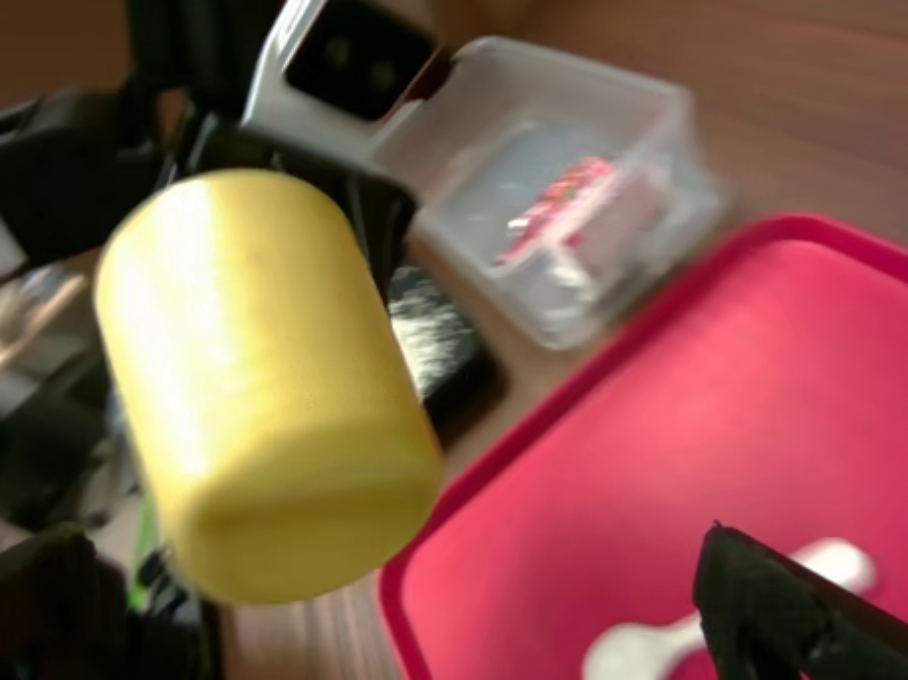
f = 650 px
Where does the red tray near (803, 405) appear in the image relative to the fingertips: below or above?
above

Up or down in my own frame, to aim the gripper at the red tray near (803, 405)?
down

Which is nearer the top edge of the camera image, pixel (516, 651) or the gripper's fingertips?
the gripper's fingertips

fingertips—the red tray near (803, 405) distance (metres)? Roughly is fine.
0.37

